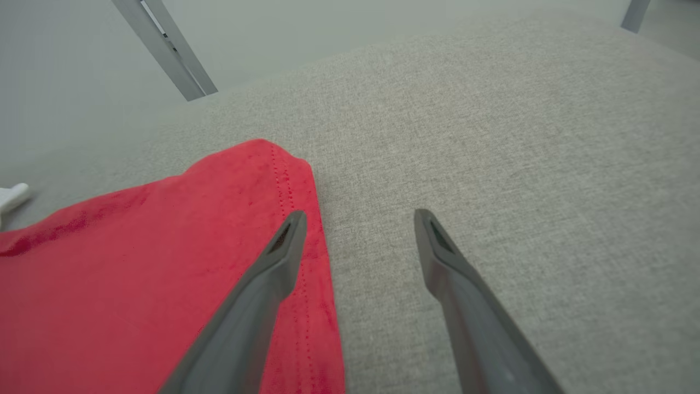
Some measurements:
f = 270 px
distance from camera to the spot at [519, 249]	11 cm
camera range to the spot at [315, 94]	23 cm
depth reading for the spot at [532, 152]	14 cm
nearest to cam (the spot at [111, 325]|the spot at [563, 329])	the spot at [563, 329]
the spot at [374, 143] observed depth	17 cm
